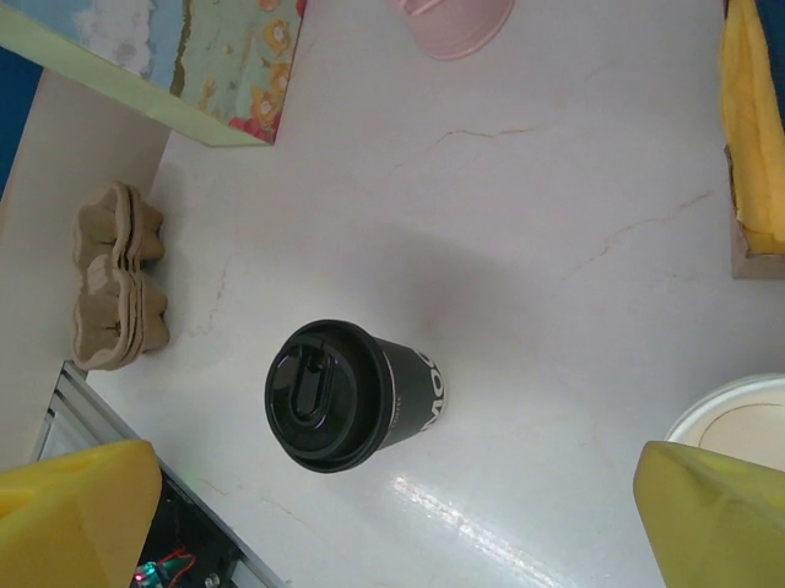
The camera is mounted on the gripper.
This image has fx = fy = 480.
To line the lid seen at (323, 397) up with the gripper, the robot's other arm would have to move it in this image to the right.
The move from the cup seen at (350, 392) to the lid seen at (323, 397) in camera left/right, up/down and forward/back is 0.6 inches to the left, 0.2 inches down and 0.3 inches forward.
